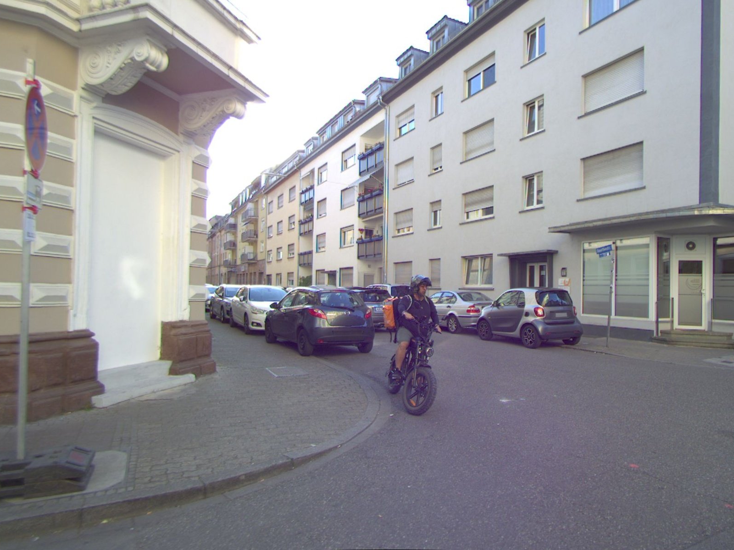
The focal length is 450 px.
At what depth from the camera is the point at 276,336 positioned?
12.3m

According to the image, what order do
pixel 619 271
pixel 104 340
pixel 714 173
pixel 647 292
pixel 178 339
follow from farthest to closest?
1. pixel 619 271
2. pixel 647 292
3. pixel 714 173
4. pixel 178 339
5. pixel 104 340

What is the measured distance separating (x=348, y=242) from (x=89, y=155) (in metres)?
26.1

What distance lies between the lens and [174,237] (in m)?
7.06

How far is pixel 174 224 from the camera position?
708 cm

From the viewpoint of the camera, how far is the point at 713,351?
10223 millimetres

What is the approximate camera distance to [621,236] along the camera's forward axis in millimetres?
13368

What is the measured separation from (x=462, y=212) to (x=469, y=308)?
728cm

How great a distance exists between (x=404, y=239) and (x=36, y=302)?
20.8 metres

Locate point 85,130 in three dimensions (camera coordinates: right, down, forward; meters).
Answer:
(-3.38, -1.67, 5.66)

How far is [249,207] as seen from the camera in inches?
2410

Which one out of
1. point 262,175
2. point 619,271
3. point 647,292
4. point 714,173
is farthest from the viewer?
point 262,175

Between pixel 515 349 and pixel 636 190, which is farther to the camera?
pixel 636 190

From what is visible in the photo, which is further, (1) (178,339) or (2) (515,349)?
(2) (515,349)

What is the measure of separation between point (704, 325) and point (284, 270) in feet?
128

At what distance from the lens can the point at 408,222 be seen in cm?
2556

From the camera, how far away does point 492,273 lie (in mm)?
18372

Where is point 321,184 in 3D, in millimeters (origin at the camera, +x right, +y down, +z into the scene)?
(-3711, -7100, 37299)

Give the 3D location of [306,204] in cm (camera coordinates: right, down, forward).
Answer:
(-569, -639, 4315)

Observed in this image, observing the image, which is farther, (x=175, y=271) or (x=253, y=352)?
(x=253, y=352)

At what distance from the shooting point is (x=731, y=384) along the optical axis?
669cm

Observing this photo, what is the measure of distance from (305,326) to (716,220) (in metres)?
10.8

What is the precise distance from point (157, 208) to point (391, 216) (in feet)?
65.9
